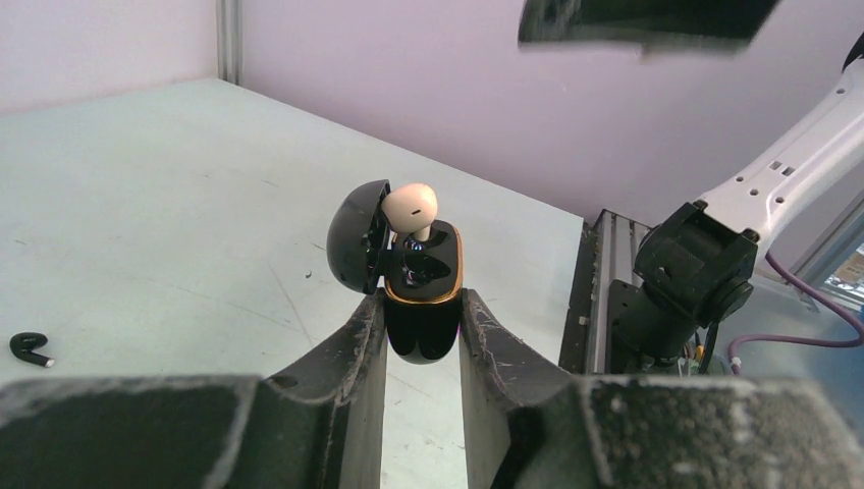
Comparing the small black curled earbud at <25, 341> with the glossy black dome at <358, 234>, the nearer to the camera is the glossy black dome.
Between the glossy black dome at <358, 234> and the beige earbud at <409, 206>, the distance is 2.2 cm.
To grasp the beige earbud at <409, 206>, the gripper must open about 1.7 cm.
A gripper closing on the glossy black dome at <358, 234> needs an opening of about 1.8 cm.
